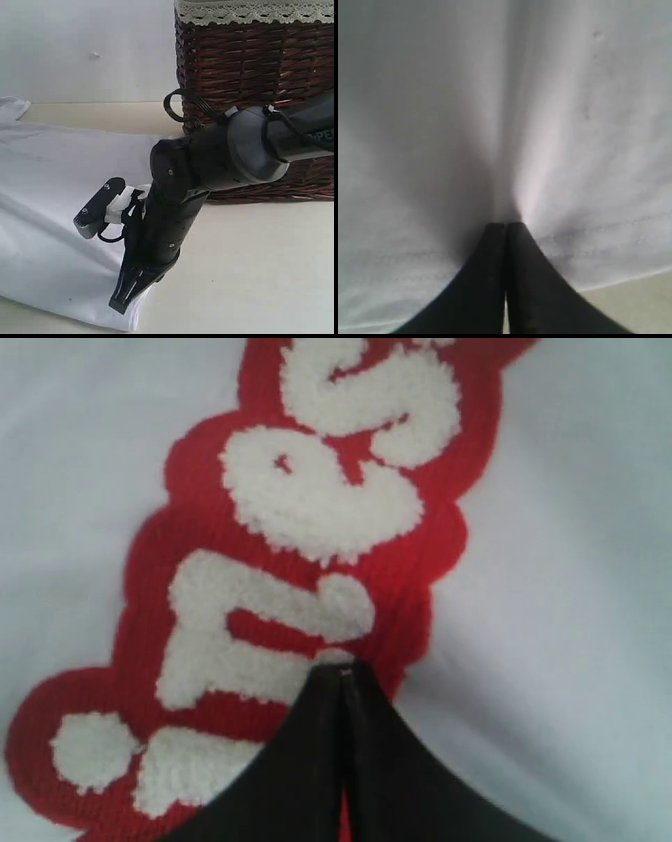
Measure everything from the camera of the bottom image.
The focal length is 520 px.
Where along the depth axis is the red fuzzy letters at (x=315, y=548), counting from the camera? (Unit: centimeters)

The camera is 11.1 cm from the red fuzzy letters at (x=315, y=548).

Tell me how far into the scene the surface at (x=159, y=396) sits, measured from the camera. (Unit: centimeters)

Roughly 11.5 cm from the viewpoint.

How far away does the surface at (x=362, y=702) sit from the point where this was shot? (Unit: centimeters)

Roughly 9.6 cm from the viewpoint.

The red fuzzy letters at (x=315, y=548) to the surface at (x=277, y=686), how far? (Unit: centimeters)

That's roughly 3.1 cm.

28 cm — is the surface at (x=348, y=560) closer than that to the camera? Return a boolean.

True

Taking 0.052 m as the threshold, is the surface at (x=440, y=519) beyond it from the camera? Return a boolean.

True

